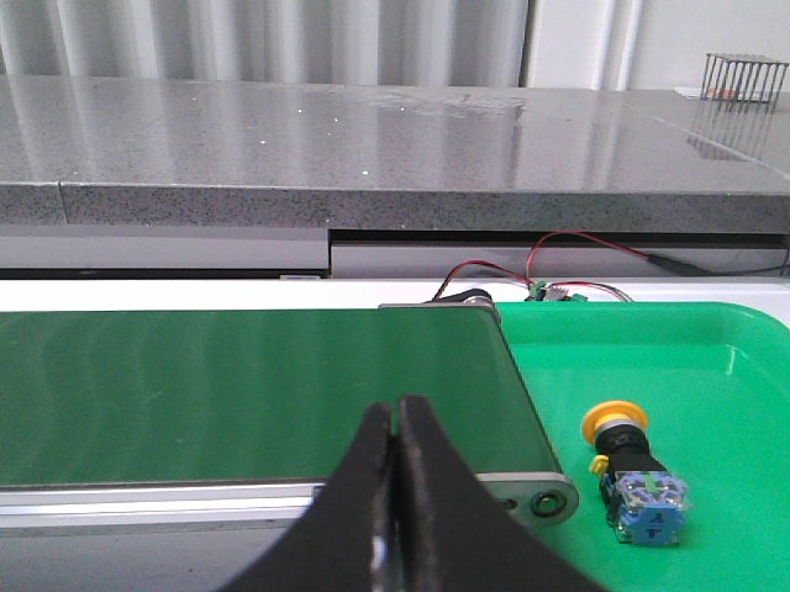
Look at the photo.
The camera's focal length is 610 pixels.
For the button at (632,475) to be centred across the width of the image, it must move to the left.
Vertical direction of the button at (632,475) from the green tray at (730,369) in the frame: down
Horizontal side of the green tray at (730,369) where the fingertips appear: left
